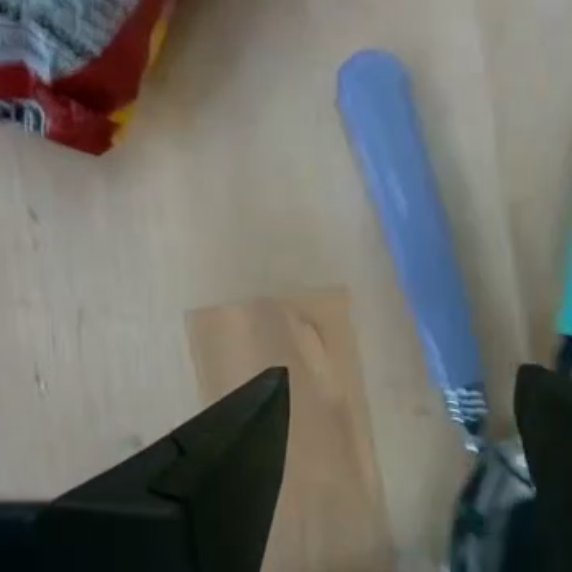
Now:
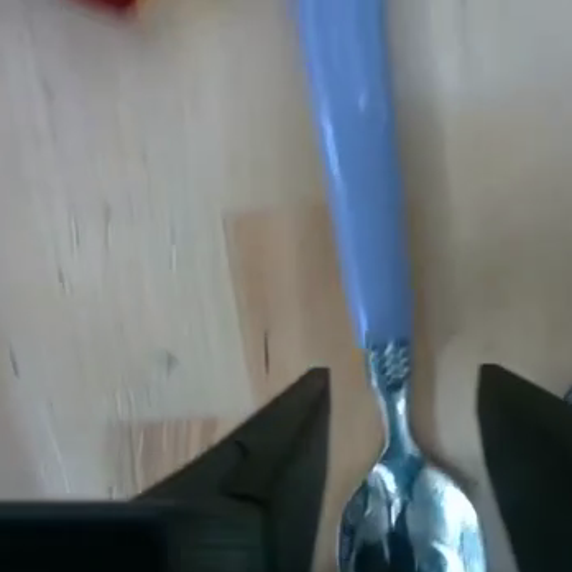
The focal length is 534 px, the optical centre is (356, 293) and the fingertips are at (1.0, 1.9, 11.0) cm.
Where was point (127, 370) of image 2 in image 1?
[95, 455]
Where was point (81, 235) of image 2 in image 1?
[57, 338]
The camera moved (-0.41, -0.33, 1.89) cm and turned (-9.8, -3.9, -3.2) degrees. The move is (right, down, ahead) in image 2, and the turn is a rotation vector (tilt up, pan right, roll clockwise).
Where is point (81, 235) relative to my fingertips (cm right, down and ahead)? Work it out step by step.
In image 1: (57, 338)
Lens distortion: small
Without the rotation = (57, 338) rotated by (9.8, 3.9, 3.2) degrees = (103, 231)
Shift in x = 103 - 81 = 22 px
Pixels from centre = 103 - 356 = -253 px
Depth = (focal length * move right - pixels from centre * move ahead) / shift = (534 * (-0.41) - (-253) * 1.89) / 22 = (-218.94 - (-478.17)) / 22 = 259.23 / 22 = 11.8 cm
Right of the camera = (x - centre x) * depth / focal length = (81 - 356) * 11.8 / 534 = -6.1 cm
Down from the camera = (y - centre y) * depth / focal length = (235 - 293) * 11.8 / 534 = -1.3 cm
Offset = (right, down, depth) - fingertips = (-6.1, -1.3, 11.8) - (1.0, 1.9, 11.0) = (-7.1, -3.2, 0.8) cm
If I closed now, would that point be between the fingertips? no
